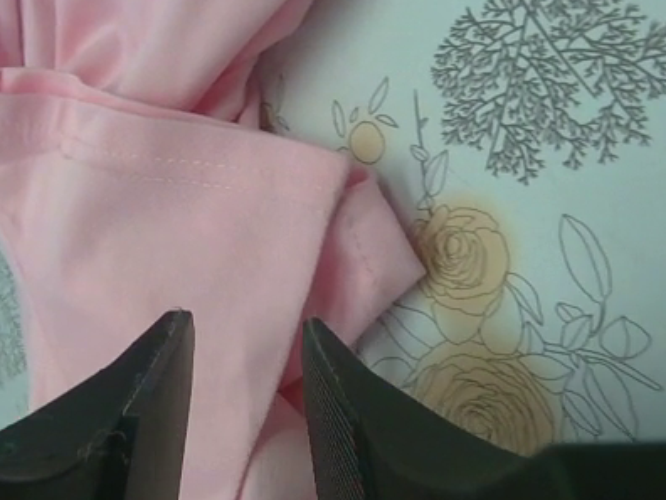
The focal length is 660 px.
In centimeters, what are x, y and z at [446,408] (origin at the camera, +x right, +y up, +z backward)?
(2.9, -4.1, -17.6)

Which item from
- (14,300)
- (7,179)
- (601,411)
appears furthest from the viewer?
(14,300)

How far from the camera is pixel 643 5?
0.144 m

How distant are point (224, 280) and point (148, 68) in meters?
0.069

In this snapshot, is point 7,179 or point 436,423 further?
point 7,179

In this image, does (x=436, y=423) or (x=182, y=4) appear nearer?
(x=436, y=423)

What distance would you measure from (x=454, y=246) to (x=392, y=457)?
106 mm

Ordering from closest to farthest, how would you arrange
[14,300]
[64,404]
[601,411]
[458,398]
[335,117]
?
[64,404] → [601,411] → [458,398] → [335,117] → [14,300]

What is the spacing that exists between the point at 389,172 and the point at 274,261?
0.040 metres

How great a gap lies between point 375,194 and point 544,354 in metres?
0.055

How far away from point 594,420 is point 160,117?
0.135m

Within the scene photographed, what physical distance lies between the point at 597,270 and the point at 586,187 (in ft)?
0.060

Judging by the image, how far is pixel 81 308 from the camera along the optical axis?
0.208 metres

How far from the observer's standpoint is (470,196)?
0.557ft

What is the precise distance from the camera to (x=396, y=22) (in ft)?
0.595

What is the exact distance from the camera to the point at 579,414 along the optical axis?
6.10 inches

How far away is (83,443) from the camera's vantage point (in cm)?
7.3

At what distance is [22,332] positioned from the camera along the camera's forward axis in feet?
1.058

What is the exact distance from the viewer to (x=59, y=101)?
0.218 meters

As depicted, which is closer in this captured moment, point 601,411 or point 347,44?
point 601,411

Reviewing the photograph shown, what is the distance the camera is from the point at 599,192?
0.151 meters

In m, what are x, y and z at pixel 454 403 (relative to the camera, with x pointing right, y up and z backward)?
(0.031, -0.039, -0.174)

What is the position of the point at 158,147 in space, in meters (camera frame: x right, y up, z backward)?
(-0.051, 0.030, -0.188)
